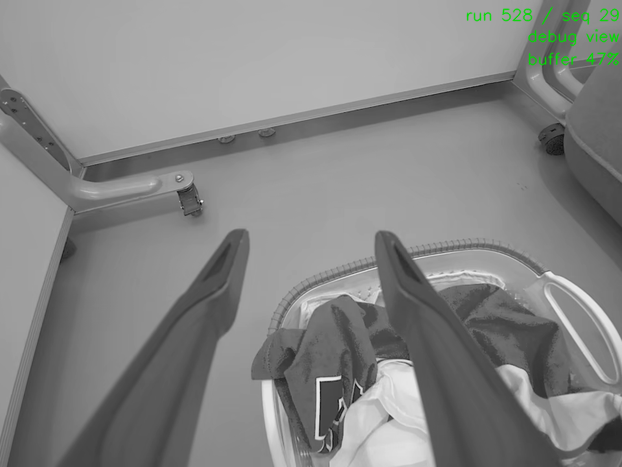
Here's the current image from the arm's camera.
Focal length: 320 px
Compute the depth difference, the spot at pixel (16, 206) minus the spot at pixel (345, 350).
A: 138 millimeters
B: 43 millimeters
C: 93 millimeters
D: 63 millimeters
A
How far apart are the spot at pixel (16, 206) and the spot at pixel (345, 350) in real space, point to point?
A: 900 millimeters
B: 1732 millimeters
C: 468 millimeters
C
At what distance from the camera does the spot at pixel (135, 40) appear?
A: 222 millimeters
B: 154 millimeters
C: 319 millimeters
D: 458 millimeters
D
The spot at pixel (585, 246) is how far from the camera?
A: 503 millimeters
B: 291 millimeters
A
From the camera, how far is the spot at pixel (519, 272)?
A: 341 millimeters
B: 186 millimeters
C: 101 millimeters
A
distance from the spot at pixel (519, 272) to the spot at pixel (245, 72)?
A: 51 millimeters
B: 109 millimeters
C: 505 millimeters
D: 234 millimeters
C
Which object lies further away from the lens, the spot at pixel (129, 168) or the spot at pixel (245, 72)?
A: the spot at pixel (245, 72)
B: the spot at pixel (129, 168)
B
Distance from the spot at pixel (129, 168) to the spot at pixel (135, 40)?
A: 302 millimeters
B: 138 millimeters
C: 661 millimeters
A
